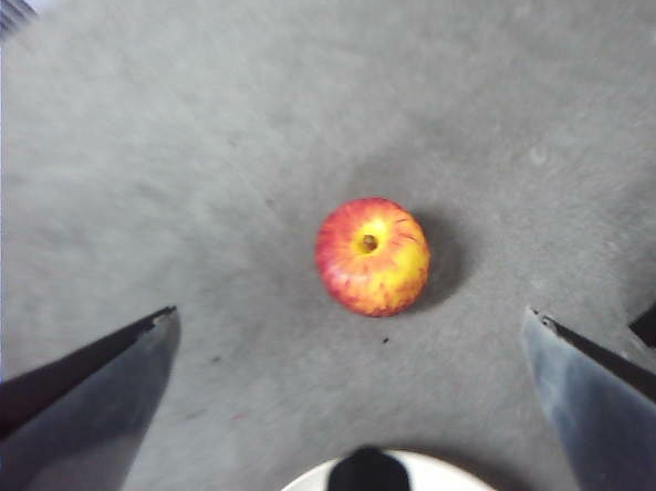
- Along the gripper's pointing direction, how far is the fingertip plane from the plate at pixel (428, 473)?
- Approx. 9.3 centimetres.
- Move the jaws to point at the plate: how far each way?
- Needs 3.7 centimetres right and 15.7 centimetres down to point at the plate.
- Robot, how far forward along the gripper's axis is the apple from your fingertips?
- 14.0 centimetres or so.
- How far must the arm move sideways so the gripper is aligned with the apple?
- Around 0.6 centimetres right.
